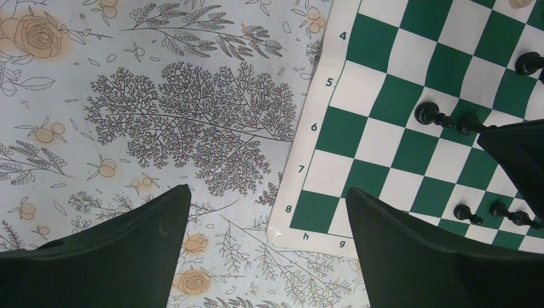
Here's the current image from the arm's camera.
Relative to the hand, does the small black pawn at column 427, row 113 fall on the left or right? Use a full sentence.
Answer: For alignment with the small black pawn at column 427, row 113, the direction of travel is right.
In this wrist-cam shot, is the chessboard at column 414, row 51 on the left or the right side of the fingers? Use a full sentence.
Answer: To grasp the chessboard, the jaws have to slide right.
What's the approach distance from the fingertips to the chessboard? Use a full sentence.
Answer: Only counting the approach direction, the chessboard is forward of the fingertip plane by 12.8cm.
